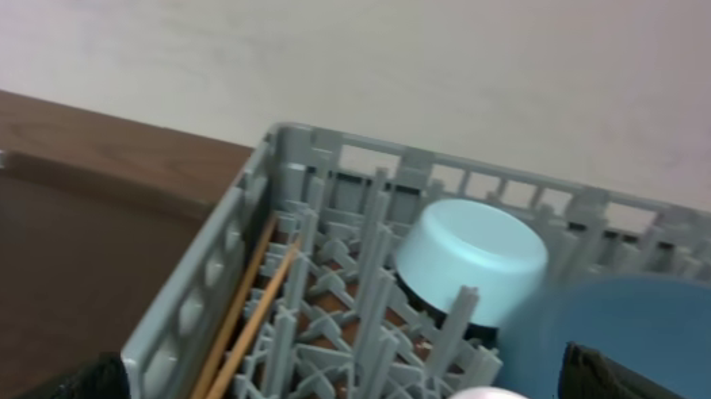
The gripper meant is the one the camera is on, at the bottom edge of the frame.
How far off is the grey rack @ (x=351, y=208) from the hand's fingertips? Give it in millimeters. 383 millimeters
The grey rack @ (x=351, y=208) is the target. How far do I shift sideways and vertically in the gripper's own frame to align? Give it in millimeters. 17 millimeters right / 110 millimeters down
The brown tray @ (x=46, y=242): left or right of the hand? Left
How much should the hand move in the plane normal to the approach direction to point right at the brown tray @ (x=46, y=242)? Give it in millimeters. 240 millimeters left / 92 millimeters down
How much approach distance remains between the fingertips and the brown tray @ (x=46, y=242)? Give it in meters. 0.250 meters
